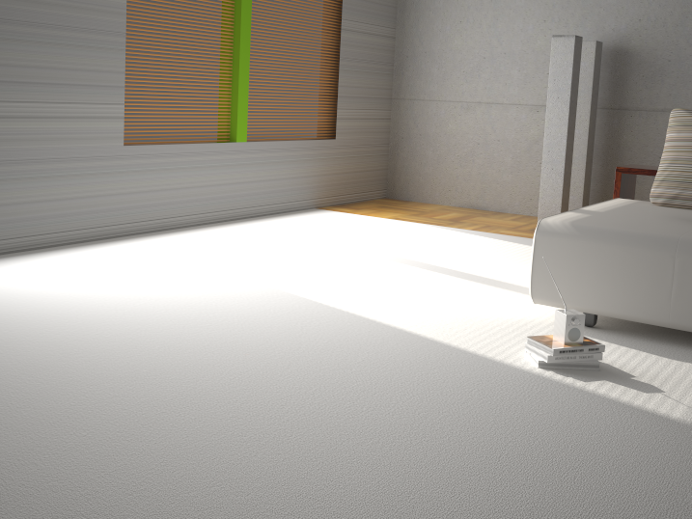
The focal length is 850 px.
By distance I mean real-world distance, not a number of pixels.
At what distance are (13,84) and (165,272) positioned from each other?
1531 mm

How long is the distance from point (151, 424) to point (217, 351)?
83 centimetres

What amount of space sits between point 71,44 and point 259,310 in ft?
8.06

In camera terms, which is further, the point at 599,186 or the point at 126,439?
the point at 599,186

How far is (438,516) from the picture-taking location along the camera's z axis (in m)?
2.33

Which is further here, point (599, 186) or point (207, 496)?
point (599, 186)

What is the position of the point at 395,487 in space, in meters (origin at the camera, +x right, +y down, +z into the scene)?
(0.14, 0.64, 2.48)

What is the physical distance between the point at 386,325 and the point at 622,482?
172 cm

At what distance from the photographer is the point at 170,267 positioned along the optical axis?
521 centimetres

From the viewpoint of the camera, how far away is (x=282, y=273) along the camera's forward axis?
5.22 metres

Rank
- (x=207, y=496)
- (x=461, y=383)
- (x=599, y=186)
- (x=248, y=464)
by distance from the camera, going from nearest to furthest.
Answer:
(x=207, y=496) → (x=248, y=464) → (x=461, y=383) → (x=599, y=186)

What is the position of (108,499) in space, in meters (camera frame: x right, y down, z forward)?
(-0.63, 0.64, 2.30)

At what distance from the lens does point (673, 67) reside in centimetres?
764

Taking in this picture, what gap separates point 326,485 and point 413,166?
6.93 meters

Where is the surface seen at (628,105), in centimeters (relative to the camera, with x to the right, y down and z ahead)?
(260, -142, 788)

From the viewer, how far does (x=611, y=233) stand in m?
4.19

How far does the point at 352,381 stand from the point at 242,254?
101 inches

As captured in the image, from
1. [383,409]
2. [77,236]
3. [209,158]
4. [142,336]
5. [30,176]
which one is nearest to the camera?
[383,409]

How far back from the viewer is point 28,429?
271 cm

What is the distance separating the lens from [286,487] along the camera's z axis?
2.44m

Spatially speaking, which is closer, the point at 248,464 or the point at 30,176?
the point at 248,464

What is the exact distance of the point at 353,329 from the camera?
13.4ft

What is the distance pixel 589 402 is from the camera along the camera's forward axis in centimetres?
328
